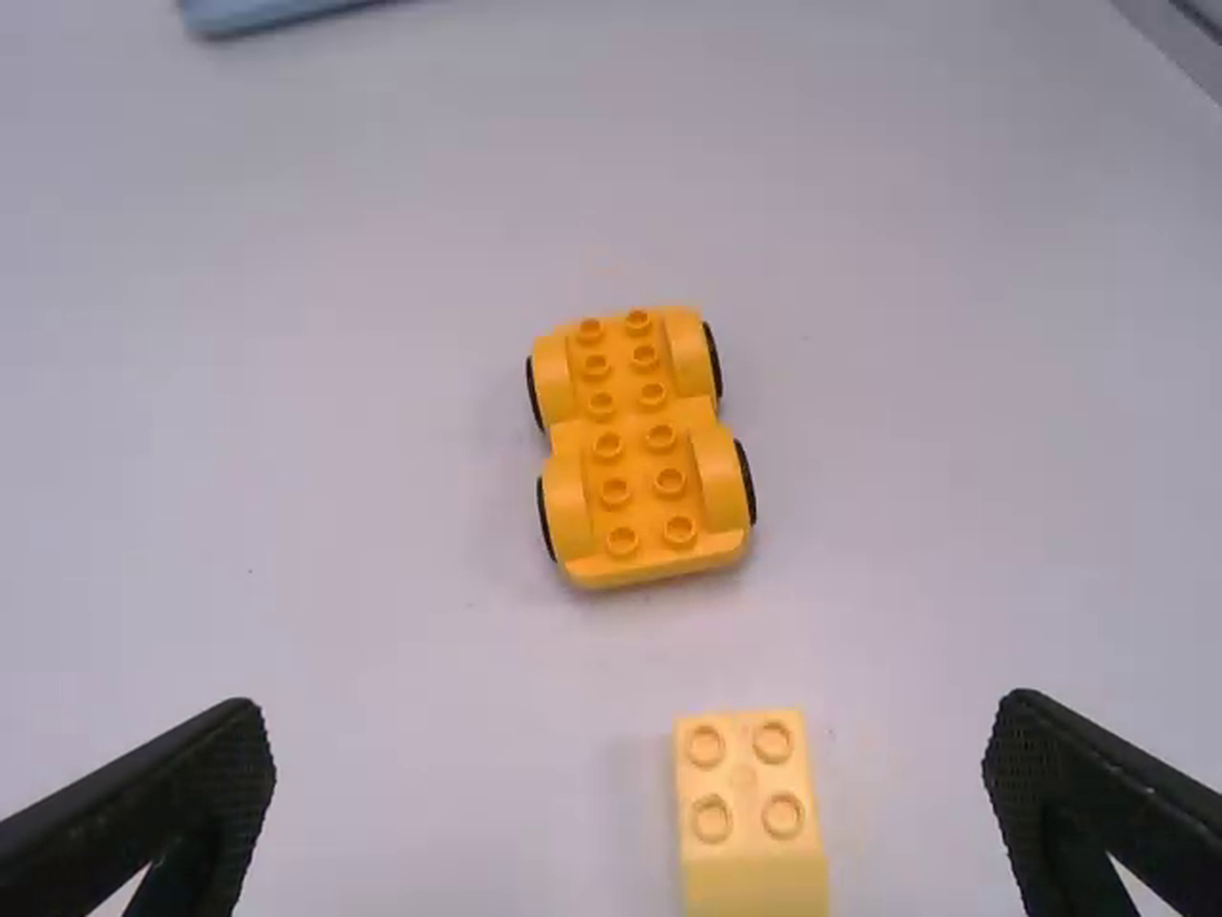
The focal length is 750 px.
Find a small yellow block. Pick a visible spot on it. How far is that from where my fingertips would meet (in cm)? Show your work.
Where the fingertips would meet: pixel (631, 736), depth ≈ 9.5 cm
Small yellow block: pixel (753, 820), depth ≈ 17.3 cm
Forward = object depth - fingertip depth = 17.3 - 9.5 = 7.8 cm
Right of the fingertips ≈ 2.9 cm
Down from the fingertips ≈ 4.8 cm
Distance = sqrt(forward^2 + right^2 + down^2) = sqrt(7.8^2 + 2.9^2 + 4.8^2) = 9.6 cm
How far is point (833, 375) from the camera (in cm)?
26.1
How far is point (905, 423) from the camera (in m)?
0.247
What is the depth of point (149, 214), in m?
0.358
